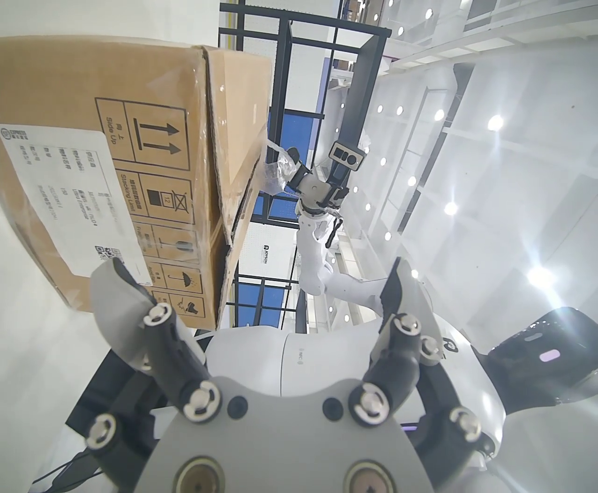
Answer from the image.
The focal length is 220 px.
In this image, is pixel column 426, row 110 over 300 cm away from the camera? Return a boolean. True
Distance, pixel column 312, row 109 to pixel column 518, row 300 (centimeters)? 433.9 cm
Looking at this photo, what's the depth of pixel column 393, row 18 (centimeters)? 438.9 cm
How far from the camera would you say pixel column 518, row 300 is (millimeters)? 3388 mm
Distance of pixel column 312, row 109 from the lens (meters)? 2.604 m
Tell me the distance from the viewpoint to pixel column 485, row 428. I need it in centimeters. 34.5 cm
